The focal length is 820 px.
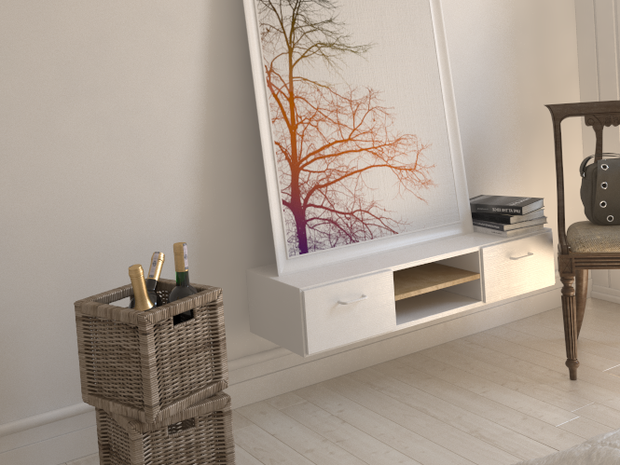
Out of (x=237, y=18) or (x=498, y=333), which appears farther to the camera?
(x=498, y=333)

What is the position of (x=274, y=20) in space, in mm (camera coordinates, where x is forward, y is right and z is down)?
(2638, -115, -692)

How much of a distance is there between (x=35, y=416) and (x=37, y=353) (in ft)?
0.58

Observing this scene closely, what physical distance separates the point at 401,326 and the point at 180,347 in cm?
88

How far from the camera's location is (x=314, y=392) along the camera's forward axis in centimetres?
290

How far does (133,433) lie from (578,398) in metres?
1.44

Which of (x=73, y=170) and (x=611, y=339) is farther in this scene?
(x=611, y=339)

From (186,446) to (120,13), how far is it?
1.24 meters

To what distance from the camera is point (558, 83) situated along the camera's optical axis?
3.53 meters

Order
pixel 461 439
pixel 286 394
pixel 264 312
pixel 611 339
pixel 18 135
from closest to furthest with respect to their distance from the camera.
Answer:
pixel 18 135
pixel 461 439
pixel 264 312
pixel 286 394
pixel 611 339

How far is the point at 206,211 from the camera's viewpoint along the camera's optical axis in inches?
105

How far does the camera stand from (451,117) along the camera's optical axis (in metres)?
3.06

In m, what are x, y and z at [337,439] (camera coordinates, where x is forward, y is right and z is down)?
(2.56, 0.08, 0.60)

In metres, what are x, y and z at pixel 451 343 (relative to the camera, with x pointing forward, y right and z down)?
(3.30, 0.54, 0.42)

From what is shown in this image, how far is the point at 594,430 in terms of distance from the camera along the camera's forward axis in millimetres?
2524

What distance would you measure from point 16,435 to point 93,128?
898 millimetres

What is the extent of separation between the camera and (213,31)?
259 cm

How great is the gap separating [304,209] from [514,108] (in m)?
1.18

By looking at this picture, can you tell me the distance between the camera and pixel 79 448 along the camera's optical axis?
252 centimetres

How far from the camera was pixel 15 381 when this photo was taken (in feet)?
7.88

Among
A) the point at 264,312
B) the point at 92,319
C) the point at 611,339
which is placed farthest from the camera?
the point at 611,339

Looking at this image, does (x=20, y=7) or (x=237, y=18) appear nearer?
(x=20, y=7)

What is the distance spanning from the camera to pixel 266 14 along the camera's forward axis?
262cm
